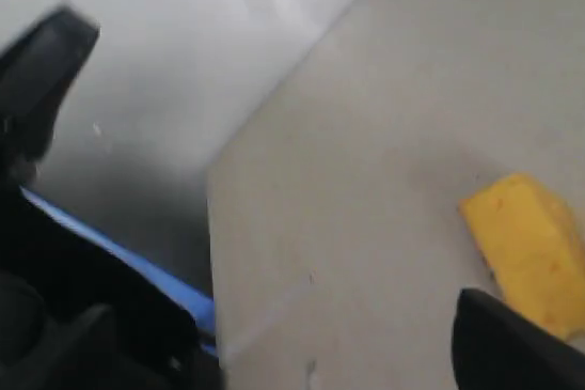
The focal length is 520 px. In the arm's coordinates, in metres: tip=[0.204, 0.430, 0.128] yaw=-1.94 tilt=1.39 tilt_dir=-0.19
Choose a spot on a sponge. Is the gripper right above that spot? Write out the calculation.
Sponge: at (534, 253)
Going straight down, the gripper lands: below the picture
Gap right in the picture ≈ 0.044 m
Gap up in the picture ≈ 0.081 m
Picture right, in the arm's axes = (cos(yaw), sin(yaw)) = (cos(-1.94), sin(-1.94)) = (-0.361, -0.933)
Picture up, in the arm's axes = (-sin(yaw), cos(yaw)) = (0.933, -0.361)
Move = gap right × picture right + gap up × picture up = 0.044 × (-0.361, -0.933) + 0.081 × (0.933, -0.361) = (0.060, -0.070) m
Target = tip + move = (0.204, 0.430) + (0.060, -0.070) = (0.264, 0.360) m
Distance to move = √(0.060² + (-0.070)²) = 0.092 m
Lined up (within 0.02 m)? 0.092 ≥ 0.02, so no
